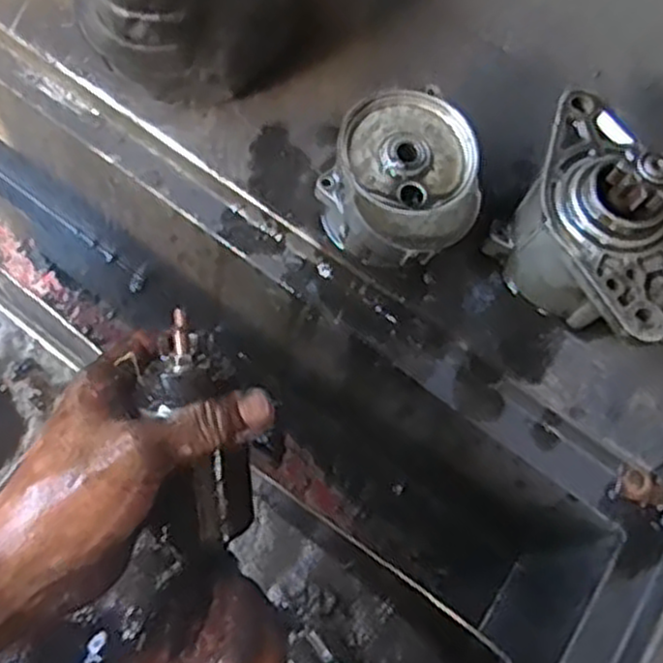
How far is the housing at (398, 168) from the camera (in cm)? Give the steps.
Edge pixels: (398, 89), (398, 267)
Actual span ≈ 12.1 cm
Span in pixels = 267 − 89 = 178 px
Focal length ≈ 770 px
Depth = focal length × actual span ÷ span in pixels = 770 × 12.1 ÷ 178 = 52.3 cm
